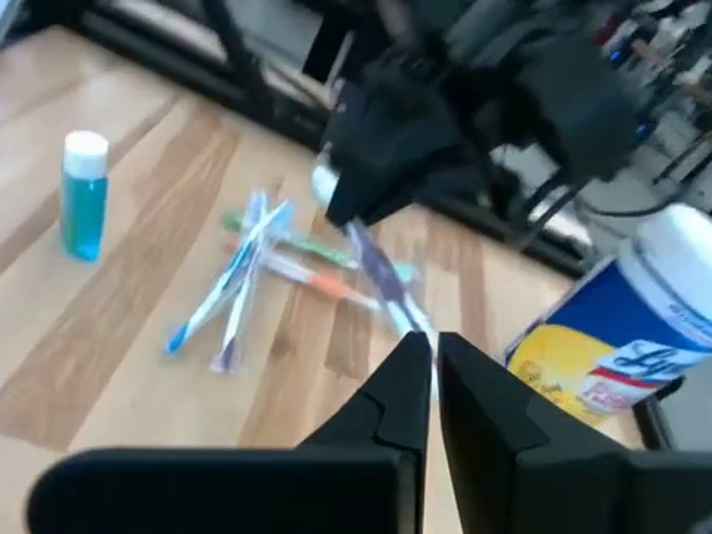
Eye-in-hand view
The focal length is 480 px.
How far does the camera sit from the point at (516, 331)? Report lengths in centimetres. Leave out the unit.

52.2

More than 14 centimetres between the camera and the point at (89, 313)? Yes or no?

yes

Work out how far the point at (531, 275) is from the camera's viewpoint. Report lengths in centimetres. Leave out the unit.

61.9

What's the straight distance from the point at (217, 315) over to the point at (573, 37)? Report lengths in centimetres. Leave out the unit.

29.3

